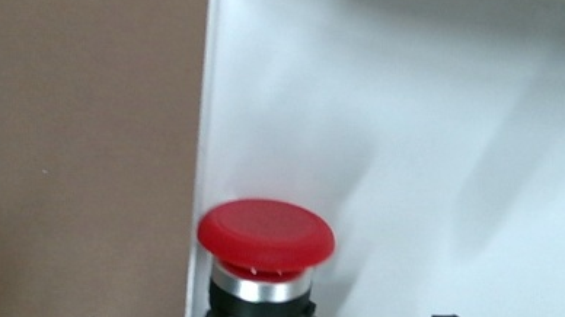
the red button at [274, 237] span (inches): 1.5
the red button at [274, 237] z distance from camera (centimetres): 15.3
